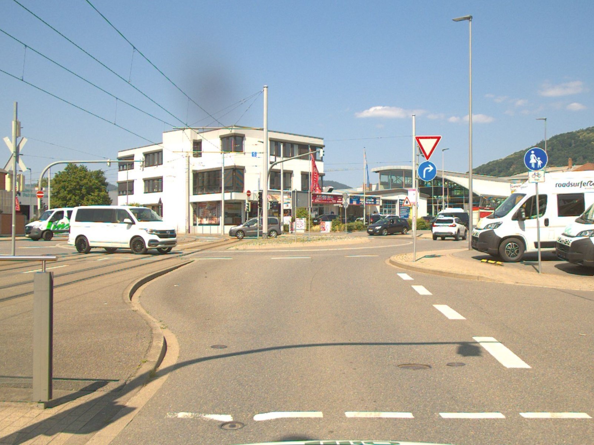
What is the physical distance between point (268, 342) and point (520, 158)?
1106 centimetres

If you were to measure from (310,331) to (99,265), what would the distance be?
12.4 meters

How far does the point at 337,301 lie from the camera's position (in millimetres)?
11197

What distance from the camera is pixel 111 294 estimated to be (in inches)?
449

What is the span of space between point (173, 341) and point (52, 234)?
39.5 metres

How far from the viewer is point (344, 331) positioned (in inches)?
322

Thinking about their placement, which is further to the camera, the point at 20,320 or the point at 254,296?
the point at 254,296

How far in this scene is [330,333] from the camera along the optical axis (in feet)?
26.4

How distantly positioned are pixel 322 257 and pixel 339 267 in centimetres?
452

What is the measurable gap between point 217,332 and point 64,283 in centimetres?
683

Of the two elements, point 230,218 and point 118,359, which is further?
point 230,218

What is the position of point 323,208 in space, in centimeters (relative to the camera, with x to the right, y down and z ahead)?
(327, -160, 7443)

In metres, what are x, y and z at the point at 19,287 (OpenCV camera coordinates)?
(-5.88, 1.31, 12.96)

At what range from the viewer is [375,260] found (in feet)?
68.2

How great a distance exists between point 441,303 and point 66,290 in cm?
730

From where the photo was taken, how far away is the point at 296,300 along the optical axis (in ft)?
36.6

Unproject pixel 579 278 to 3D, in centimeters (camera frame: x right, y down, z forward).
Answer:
(710, 134, 1481)

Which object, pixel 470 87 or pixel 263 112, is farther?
pixel 263 112

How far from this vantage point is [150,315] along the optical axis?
31.8ft

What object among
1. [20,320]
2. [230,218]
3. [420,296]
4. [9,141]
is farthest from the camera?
[230,218]

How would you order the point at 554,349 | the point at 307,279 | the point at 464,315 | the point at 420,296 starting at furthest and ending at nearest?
the point at 307,279, the point at 420,296, the point at 464,315, the point at 554,349

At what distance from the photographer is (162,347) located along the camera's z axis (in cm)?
665

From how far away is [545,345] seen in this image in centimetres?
717
